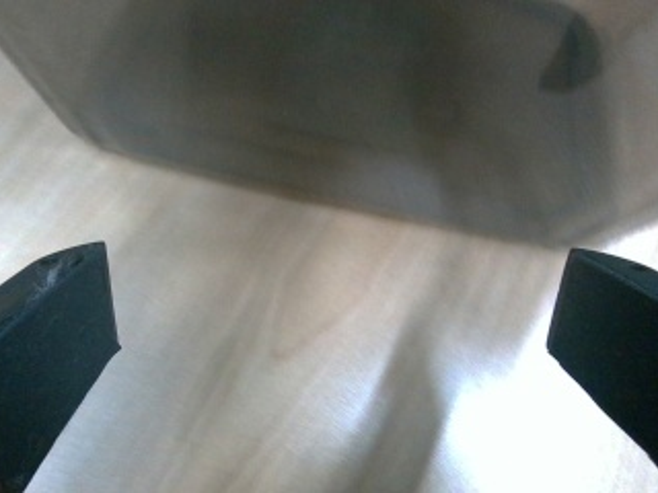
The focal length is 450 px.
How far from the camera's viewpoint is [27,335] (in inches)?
2.36

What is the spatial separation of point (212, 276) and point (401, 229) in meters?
0.06

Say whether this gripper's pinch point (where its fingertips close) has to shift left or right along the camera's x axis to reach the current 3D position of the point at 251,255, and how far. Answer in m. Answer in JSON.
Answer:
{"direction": "left", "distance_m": 0.024}

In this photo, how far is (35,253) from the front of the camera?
131mm

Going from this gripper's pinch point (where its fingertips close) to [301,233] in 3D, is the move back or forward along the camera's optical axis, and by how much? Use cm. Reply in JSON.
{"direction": "forward", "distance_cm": 3.0}

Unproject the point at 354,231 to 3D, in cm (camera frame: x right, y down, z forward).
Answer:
(0.8, -0.5, 14.7)

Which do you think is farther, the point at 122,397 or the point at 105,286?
the point at 122,397

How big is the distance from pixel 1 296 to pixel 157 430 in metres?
0.07

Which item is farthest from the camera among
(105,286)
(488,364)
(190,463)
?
(488,364)

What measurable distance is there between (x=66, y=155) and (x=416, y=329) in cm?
12.9

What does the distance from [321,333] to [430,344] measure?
0.106ft

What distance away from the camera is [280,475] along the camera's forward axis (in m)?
0.12

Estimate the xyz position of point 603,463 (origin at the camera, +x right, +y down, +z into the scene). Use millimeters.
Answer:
(74, 59, 127)

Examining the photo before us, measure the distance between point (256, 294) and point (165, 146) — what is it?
0.06 metres

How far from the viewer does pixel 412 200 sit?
141mm

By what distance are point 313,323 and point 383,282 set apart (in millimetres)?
26

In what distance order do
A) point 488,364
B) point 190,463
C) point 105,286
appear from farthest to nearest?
point 488,364
point 190,463
point 105,286

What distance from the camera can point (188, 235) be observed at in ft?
0.46

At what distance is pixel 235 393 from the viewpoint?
0.12 m

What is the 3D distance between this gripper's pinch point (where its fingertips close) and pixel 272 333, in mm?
29

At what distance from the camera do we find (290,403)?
0.12 meters

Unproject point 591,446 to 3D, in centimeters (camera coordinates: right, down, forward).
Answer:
(7.2, 5.5, 12.8)

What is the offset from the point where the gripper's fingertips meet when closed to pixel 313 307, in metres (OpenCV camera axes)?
(-0.004, 0.011, 0.021)

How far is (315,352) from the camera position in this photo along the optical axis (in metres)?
0.13

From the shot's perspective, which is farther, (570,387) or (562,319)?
(570,387)

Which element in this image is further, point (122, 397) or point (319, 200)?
point (319, 200)

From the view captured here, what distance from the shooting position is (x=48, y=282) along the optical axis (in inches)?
2.62
